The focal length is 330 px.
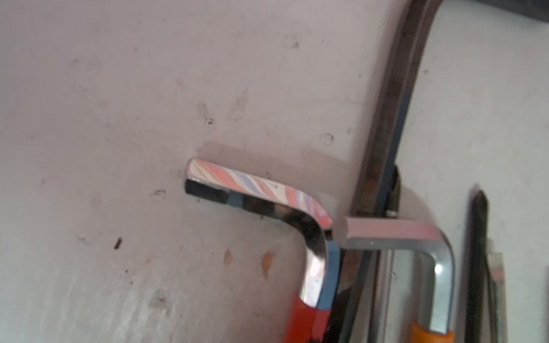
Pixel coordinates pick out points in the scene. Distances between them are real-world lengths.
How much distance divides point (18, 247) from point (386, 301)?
0.116 meters

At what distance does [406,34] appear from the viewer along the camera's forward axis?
9.5 centimetres

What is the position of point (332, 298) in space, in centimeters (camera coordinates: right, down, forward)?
(1.7, 3.5, 9.7)

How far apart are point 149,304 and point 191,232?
26mm

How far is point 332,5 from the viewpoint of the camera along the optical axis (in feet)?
0.329

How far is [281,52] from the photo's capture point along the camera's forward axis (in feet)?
0.329

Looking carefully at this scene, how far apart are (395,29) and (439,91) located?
22mm

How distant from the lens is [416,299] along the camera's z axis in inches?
4.23

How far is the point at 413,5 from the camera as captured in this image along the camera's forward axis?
0.313 ft

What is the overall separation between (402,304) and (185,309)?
70 mm

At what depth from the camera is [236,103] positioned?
10.0 cm

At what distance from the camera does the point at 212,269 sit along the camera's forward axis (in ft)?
0.337

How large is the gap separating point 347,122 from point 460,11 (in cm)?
4.6

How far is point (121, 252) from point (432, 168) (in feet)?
0.330

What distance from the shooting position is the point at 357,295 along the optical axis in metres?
0.100

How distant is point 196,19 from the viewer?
3.88 inches

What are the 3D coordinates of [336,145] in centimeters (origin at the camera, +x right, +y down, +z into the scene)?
(1.9, -0.7, 10.3)

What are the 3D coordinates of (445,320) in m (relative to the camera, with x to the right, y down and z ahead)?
(0.051, 0.042, 0.099)
